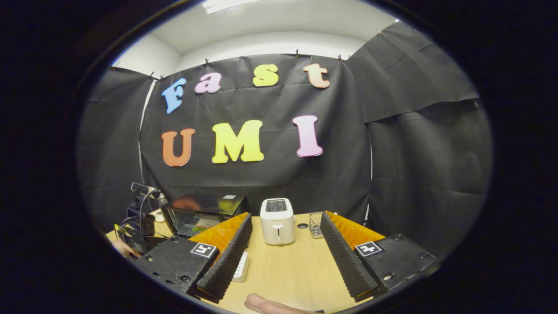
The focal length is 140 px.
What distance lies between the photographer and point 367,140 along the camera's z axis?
870 mm

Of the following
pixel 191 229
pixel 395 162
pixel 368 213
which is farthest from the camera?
pixel 368 213

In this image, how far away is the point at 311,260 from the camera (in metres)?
0.35

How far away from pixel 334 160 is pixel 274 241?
0.67 m

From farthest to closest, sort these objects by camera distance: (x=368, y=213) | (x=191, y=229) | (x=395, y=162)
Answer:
(x=368, y=213)
(x=395, y=162)
(x=191, y=229)

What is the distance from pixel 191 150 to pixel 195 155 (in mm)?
52

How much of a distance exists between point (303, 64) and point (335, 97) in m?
0.44

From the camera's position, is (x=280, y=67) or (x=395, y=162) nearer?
(x=395, y=162)

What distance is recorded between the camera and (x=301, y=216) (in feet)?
2.57

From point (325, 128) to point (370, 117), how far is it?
35.0 cm

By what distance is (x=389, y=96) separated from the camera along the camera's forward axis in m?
0.55

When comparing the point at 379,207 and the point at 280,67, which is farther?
the point at 280,67

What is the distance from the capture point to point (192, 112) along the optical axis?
837mm

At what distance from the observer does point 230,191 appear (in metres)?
0.87

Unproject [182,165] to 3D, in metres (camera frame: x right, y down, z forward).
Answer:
(-0.711, 0.042, 0.828)

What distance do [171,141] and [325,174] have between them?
1.15 meters

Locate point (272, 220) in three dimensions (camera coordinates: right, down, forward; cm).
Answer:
(-3.1, 24.6, 45.7)

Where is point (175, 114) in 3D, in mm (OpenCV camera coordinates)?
(-806, -394, 792)

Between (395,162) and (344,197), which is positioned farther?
(344,197)

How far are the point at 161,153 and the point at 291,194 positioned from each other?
1.04m

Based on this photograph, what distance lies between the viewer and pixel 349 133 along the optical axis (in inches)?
34.49

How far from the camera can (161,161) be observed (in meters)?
0.79

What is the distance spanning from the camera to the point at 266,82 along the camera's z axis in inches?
34.83
